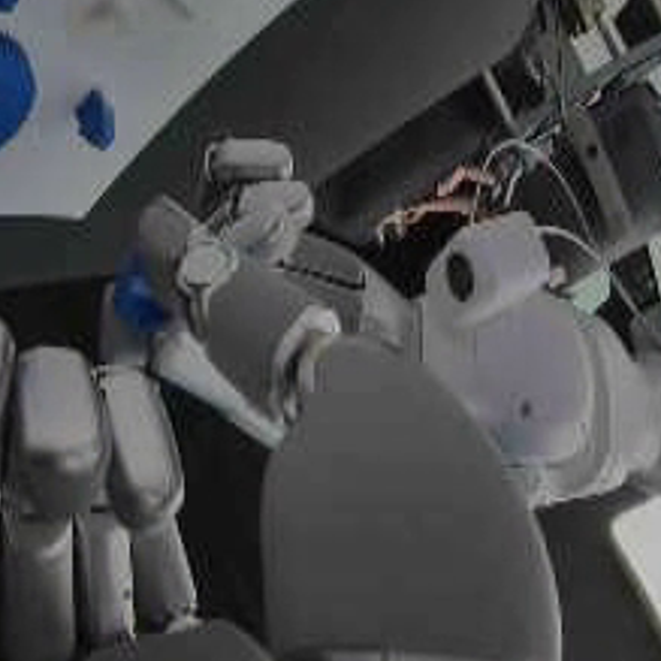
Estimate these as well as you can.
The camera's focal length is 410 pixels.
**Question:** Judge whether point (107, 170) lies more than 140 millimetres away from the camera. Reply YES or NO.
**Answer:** YES

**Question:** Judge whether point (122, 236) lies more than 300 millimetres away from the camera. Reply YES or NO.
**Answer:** YES

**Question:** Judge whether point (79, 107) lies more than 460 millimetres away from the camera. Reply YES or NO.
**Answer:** NO

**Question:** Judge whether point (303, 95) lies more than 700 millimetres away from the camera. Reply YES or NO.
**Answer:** NO

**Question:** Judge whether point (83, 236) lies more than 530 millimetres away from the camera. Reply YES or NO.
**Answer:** NO

